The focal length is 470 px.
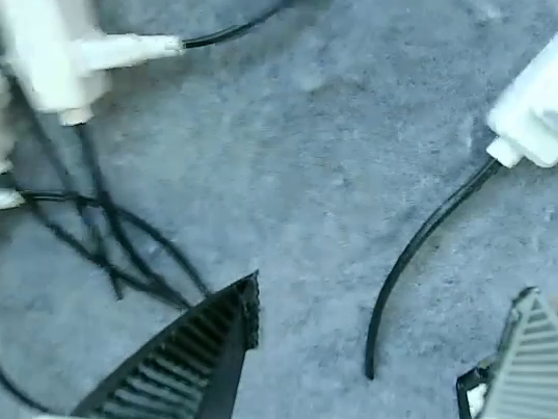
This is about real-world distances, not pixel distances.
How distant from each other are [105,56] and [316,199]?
10.2 cm

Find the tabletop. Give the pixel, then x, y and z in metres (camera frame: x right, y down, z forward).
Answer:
(313,183), at (0.015, -0.012, 0.209)

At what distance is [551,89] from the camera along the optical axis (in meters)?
0.165

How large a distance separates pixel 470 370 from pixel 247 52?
183 millimetres

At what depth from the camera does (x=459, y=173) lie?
199 mm

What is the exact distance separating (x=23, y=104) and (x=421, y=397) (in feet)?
0.781

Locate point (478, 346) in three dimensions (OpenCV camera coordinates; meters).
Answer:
(0.096, 0.066, 0.225)

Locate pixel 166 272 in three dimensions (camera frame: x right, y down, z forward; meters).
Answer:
(-0.056, 0.032, 0.235)

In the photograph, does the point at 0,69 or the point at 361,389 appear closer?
the point at 0,69

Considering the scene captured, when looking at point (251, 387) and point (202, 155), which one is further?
point (251, 387)

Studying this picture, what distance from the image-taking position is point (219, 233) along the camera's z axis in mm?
223

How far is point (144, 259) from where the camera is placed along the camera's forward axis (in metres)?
0.234

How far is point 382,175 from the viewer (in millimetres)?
203

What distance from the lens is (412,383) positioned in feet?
0.780

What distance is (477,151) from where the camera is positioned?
195 mm

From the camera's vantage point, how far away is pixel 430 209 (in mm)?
206
